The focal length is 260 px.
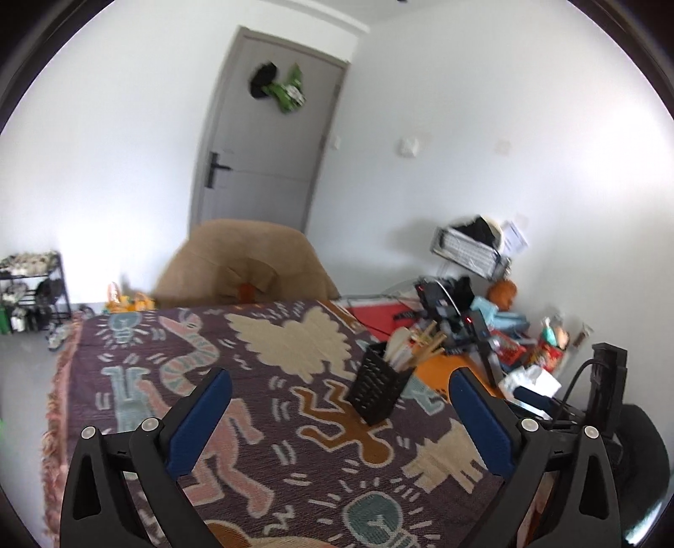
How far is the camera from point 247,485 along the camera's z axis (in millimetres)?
244

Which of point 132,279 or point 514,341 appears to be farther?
point 132,279

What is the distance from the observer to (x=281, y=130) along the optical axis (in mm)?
1475

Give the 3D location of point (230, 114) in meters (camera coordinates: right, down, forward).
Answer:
(-0.683, -1.118, 1.238)

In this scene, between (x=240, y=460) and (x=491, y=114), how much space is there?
126.9 cm

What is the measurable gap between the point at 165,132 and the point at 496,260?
1796mm

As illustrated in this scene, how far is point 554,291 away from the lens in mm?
628

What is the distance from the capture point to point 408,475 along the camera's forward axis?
0.307 meters

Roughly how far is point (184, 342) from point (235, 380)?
0.463 ft

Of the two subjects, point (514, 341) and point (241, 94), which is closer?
point (514, 341)

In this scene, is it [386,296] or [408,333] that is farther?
[386,296]

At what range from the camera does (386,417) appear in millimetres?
405

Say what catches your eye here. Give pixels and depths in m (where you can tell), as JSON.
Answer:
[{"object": "shoe rack", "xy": [32, 290]}, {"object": "patterned cloth", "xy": [261, 337], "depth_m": 0.534}, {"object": "black perforated utensil holder", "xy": [379, 390], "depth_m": 0.371}]

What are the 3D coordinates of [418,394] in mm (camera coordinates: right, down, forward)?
(159, 204, 479)

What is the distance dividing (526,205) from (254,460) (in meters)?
1.009

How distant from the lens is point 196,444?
0.073 metres

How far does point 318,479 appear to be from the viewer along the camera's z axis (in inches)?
11.12

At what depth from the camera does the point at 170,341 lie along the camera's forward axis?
429mm
